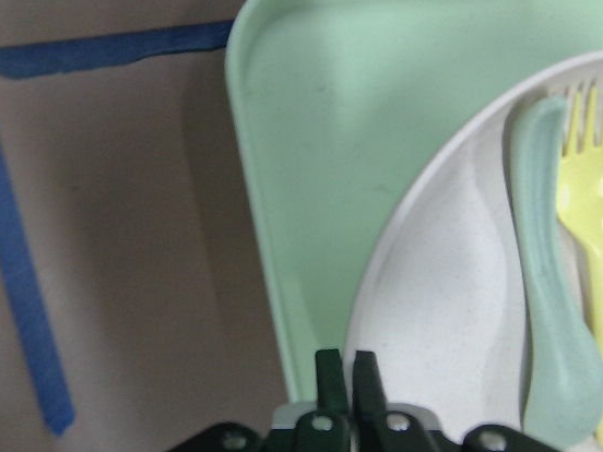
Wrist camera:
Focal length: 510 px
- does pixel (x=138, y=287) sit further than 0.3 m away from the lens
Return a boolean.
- False
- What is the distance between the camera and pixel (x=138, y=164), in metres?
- Approximately 0.180 m.
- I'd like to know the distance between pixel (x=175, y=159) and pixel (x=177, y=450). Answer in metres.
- Approximately 0.108 m.
